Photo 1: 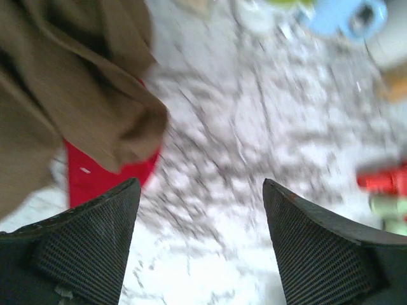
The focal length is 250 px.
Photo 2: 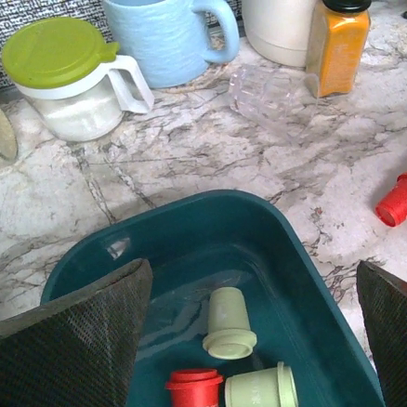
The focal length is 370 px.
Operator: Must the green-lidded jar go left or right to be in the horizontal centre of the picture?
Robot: right
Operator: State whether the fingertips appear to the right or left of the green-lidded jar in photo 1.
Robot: left
